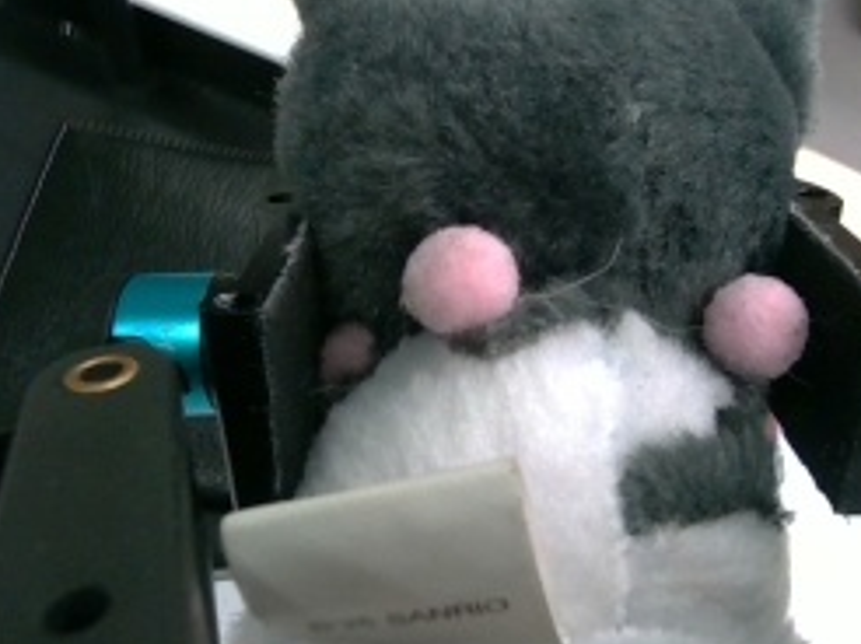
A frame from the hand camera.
Question: The white sewn-in paper label near (x=393, y=561) — real length?
Answer: approx. 1.1 inches

